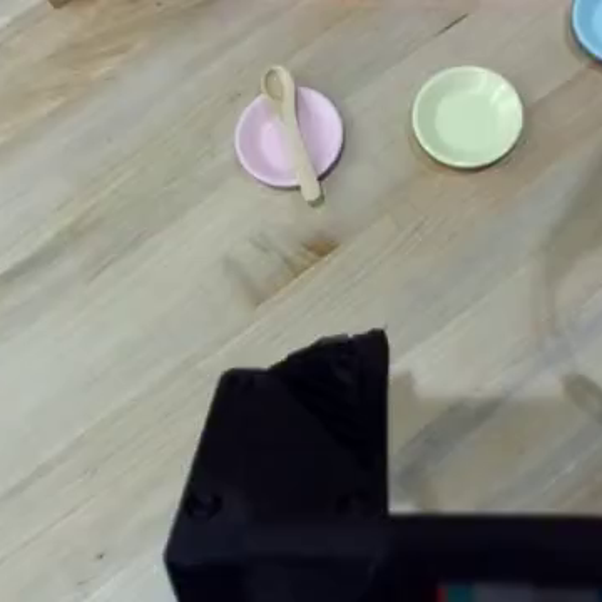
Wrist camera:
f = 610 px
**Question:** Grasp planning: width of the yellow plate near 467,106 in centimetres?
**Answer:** about 7.9 cm

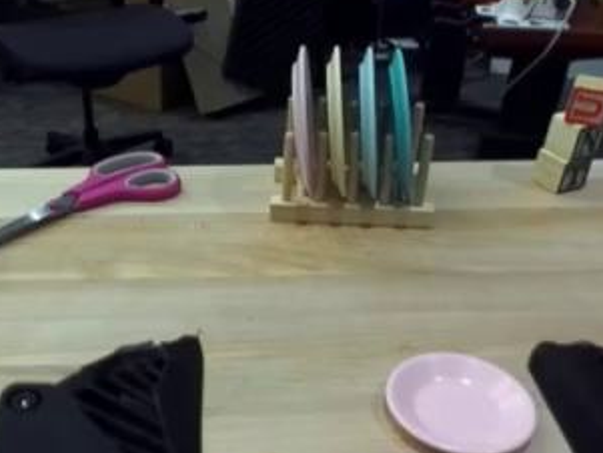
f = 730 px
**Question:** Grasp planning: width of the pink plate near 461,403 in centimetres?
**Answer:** about 7.8 cm

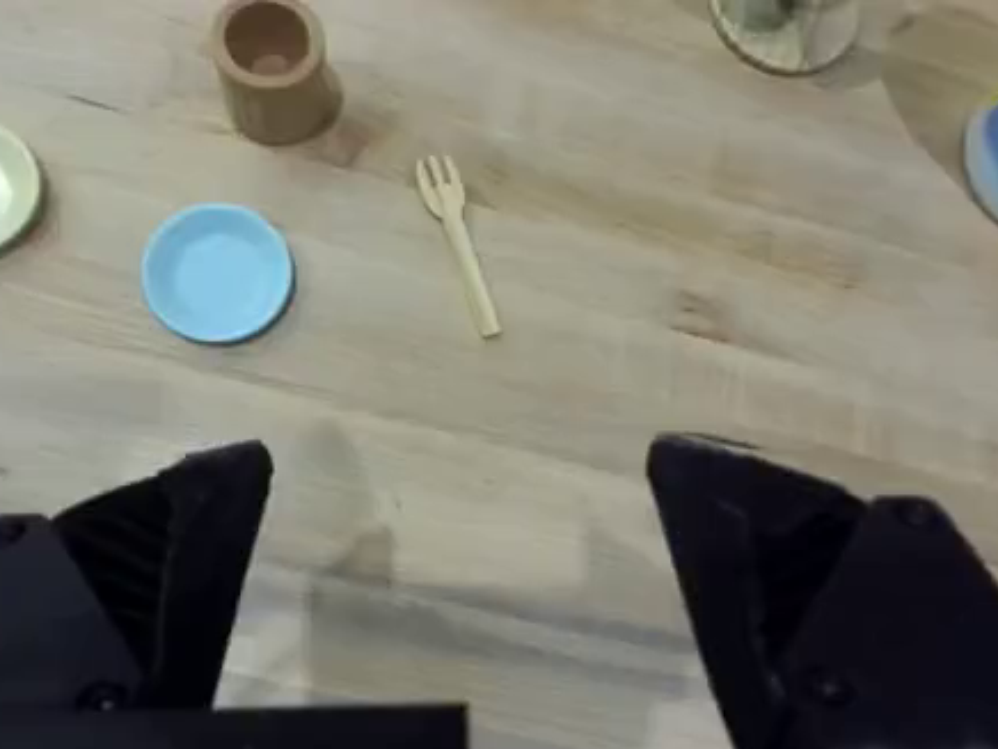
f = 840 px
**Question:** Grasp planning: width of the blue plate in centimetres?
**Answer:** about 7.8 cm

